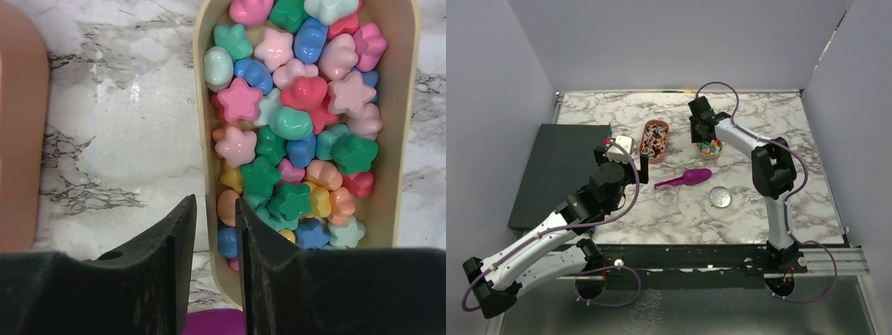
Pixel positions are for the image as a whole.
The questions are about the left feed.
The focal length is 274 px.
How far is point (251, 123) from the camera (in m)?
0.157
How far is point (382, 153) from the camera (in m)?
0.150
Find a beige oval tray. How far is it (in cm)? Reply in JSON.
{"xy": [400, 139], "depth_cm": 13.5}
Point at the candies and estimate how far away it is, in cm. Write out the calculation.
Pixel: (300, 132)
Opposite edges: (269, 117), (312, 131)
Apparent size = sqrt((312 - 269)^2 + (131 - 117)^2) = 45 px
Real size: about 2.4 cm
Distance = focal length * real size / apparent size = 274 * 2.4 / 45 = 14.6 cm
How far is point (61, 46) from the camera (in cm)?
17.1
